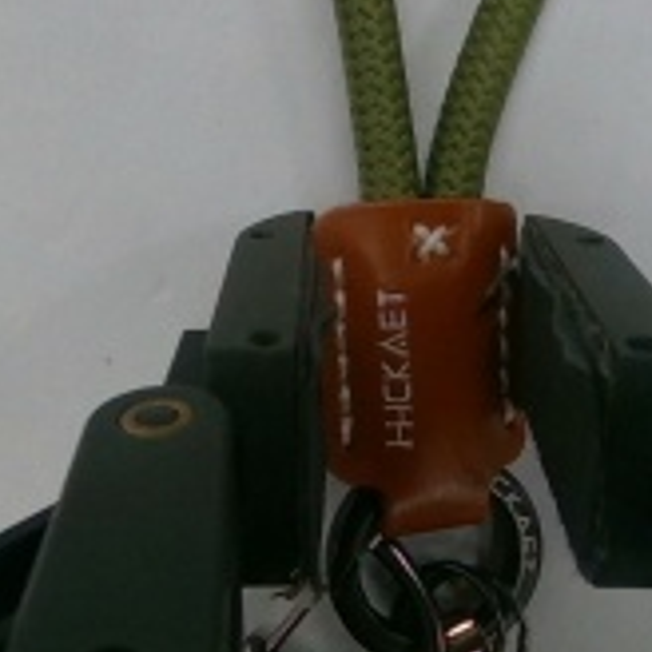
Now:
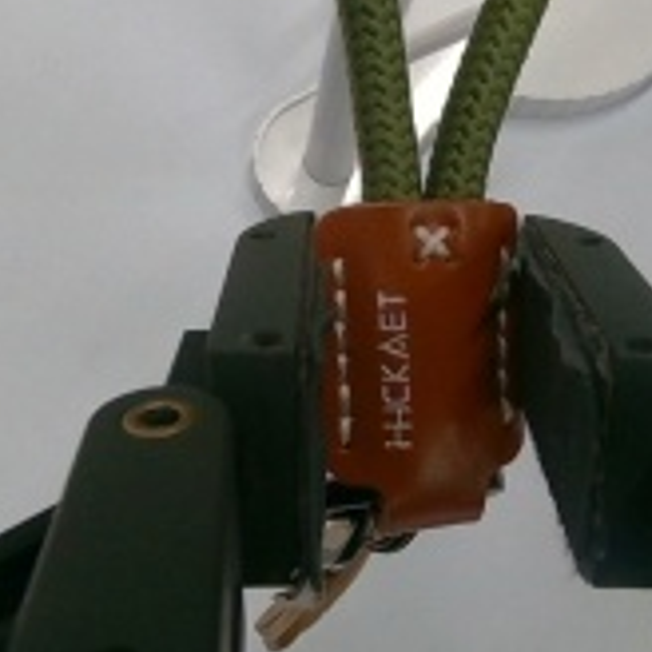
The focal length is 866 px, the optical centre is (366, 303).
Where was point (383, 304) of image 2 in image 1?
moved
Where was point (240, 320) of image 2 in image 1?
on the gripper
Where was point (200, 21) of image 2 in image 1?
out of view
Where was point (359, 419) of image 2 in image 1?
moved
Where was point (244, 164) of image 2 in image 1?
out of view
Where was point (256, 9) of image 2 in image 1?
out of view
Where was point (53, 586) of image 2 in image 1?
on the gripper
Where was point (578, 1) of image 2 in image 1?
out of view
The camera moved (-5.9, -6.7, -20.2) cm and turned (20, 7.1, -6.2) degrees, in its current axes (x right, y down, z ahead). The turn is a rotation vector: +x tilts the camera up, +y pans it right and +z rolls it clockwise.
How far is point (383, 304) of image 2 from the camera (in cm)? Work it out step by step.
Same point in image 1: it moved, so can't triangulate
Depth ≈ 9.8 cm
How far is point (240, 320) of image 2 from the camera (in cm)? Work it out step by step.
Same point in image 1: it moves with the camera, so can't triangulate
Depth ≈ 8.3 cm
